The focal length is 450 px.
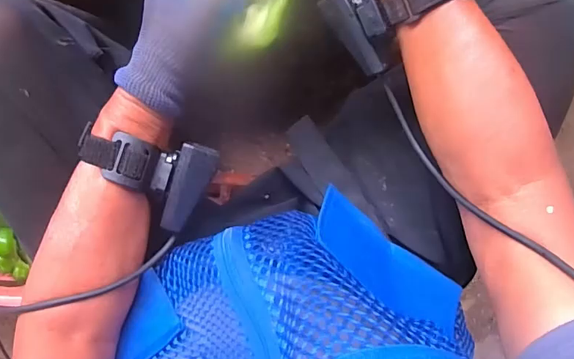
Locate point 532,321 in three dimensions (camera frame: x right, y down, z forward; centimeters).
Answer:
(14.1, 8.7, 22.5)

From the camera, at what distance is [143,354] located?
328 mm

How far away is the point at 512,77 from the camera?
0.878 feet

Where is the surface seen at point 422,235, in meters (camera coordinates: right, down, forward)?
(0.116, 0.050, 0.375)

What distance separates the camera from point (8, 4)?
277 millimetres

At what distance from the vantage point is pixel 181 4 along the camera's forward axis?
29.1cm

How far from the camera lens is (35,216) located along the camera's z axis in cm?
34.2

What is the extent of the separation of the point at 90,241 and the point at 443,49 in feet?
0.911

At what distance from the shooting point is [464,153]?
0.285m

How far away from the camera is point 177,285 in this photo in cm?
33.2

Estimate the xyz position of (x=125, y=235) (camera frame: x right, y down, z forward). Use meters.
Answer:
(-0.117, 0.044, 0.316)

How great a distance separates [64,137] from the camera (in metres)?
0.319

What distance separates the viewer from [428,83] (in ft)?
0.982
